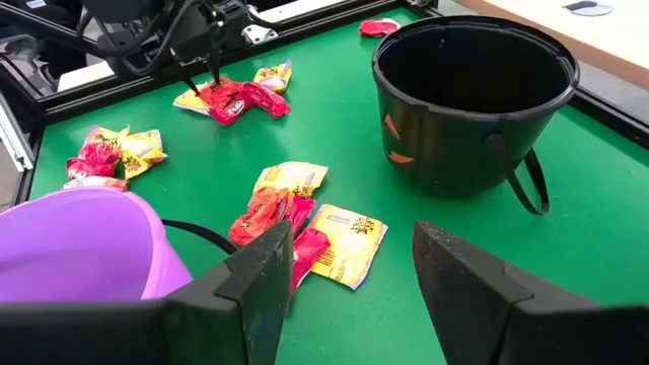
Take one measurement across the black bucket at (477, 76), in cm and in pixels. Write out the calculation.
Physical span ≈ 13.8 cm
Opposite edges: (378, 88), (546, 121)
Apparent span = sqrt((546 - 378)^2 + (121 - 88)^2) = 171 px
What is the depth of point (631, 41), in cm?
47.2
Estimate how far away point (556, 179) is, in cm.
36.4
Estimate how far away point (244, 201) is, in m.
0.398
